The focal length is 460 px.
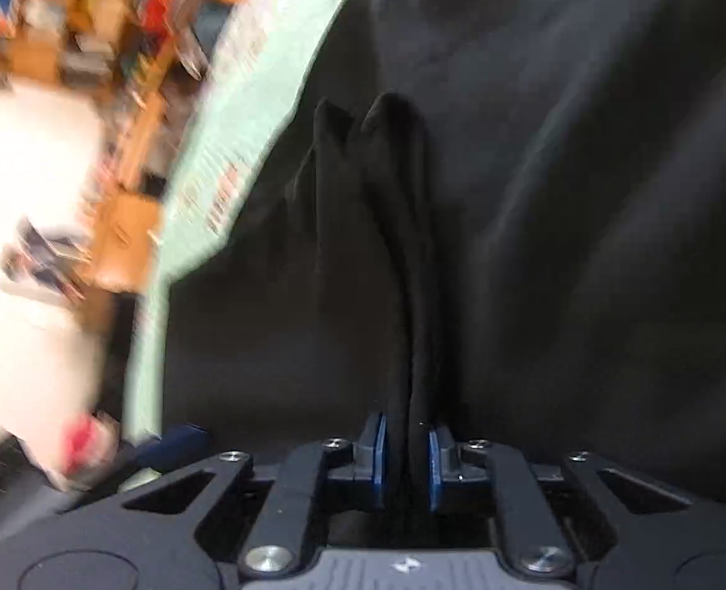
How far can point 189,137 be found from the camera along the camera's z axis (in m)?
1.08

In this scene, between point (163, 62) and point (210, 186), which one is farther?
point (163, 62)

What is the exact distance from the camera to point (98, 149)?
223.4 cm

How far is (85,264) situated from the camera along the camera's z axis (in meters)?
1.49

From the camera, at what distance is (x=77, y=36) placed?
1.92 m

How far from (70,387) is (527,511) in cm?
221.0

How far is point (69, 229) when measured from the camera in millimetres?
1988

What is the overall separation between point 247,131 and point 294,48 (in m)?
0.10

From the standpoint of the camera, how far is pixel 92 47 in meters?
1.98

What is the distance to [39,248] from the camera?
185.0cm

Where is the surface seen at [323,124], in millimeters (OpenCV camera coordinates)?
(-18, -73, 194)

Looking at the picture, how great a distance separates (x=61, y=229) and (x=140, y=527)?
2425mm

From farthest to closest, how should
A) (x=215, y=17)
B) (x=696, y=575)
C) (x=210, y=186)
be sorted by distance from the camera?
1. (x=215, y=17)
2. (x=210, y=186)
3. (x=696, y=575)

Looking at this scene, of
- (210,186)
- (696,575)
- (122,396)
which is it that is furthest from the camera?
(122,396)

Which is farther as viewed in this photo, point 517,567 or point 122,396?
point 122,396

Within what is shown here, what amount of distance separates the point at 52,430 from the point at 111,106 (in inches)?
69.80

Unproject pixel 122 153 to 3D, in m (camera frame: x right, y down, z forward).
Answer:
(-1.016, -0.593, 1.727)

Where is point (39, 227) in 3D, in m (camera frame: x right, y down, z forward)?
(-1.603, -0.341, 1.897)

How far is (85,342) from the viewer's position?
1.89m

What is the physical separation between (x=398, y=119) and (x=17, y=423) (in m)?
2.18

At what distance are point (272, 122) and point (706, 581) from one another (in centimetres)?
40.2

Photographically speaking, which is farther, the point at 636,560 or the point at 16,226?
the point at 16,226

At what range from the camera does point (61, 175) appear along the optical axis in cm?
206.1
